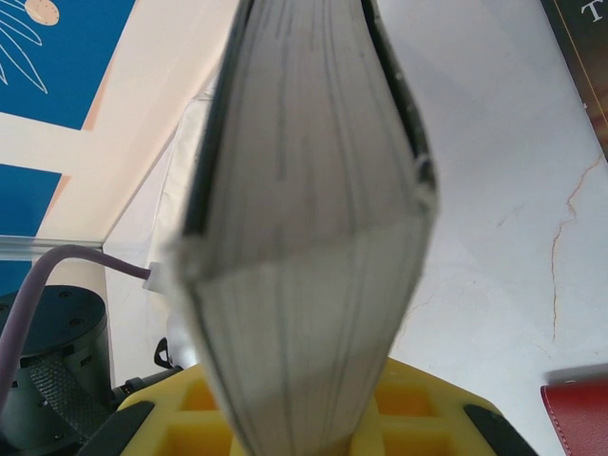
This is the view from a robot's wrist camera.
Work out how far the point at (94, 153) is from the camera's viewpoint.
Roughly 67.9 centimetres from the viewpoint.

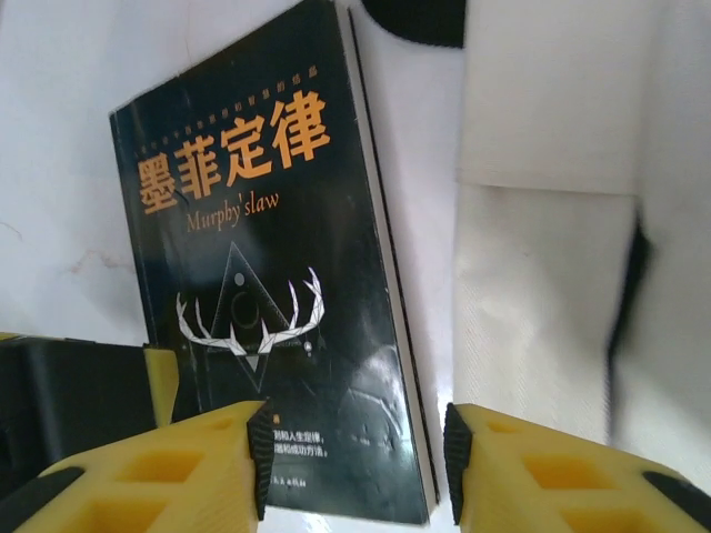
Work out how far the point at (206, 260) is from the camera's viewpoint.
Roughly 20.7 centimetres from the viewpoint.

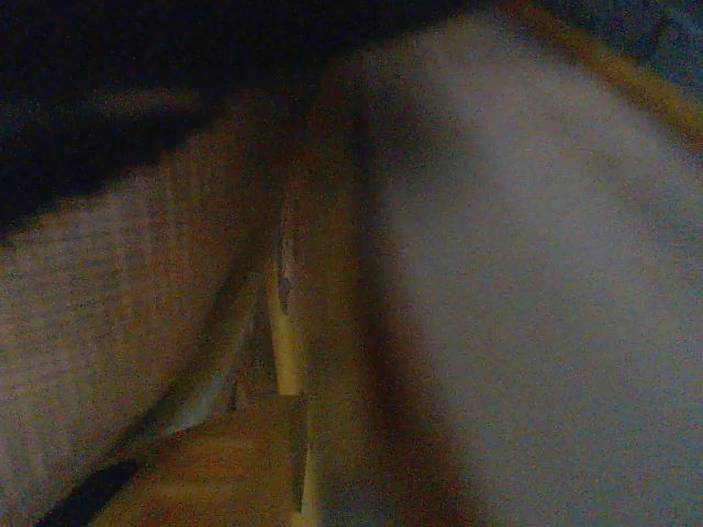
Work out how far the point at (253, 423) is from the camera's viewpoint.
Roughly 7.7 centimetres from the viewpoint.

